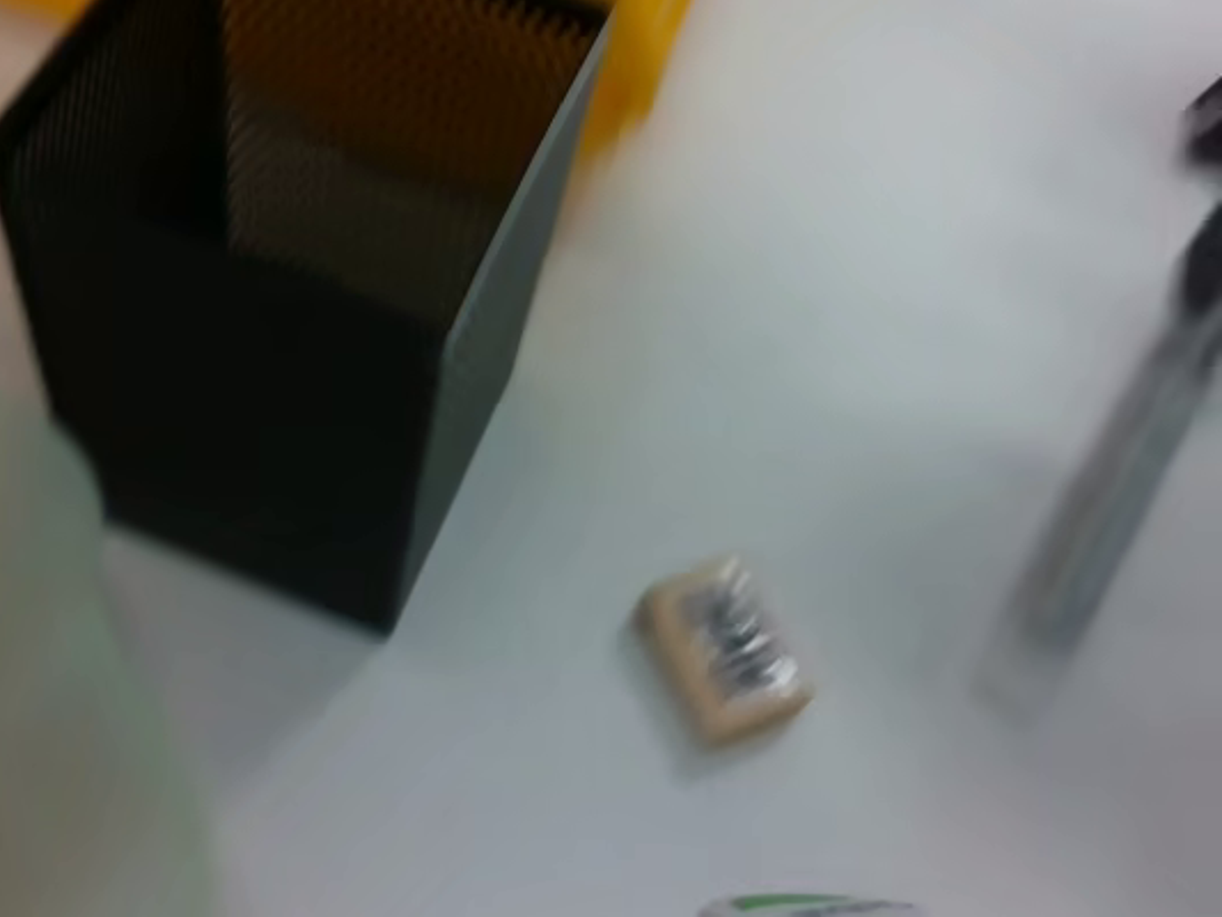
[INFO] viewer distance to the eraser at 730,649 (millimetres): 275
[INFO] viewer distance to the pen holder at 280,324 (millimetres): 200
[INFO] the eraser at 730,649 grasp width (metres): 0.024
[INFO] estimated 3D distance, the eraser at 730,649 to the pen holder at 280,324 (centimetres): 12.5
